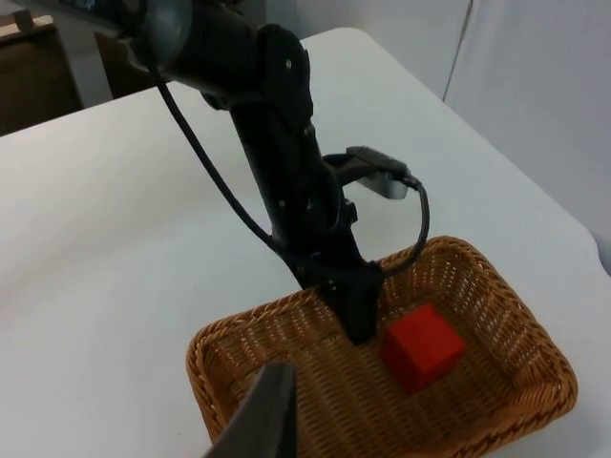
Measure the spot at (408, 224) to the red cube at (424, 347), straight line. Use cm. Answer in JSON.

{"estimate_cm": 19.7}

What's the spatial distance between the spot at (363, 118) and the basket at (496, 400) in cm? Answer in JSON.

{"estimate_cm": 39.0}

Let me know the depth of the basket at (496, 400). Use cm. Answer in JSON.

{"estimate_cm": 51.6}

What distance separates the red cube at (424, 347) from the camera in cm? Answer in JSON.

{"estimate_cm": 48.4}

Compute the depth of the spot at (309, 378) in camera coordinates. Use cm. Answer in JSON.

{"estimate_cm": 51.9}

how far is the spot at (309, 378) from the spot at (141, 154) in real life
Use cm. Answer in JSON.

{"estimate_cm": 34.6}

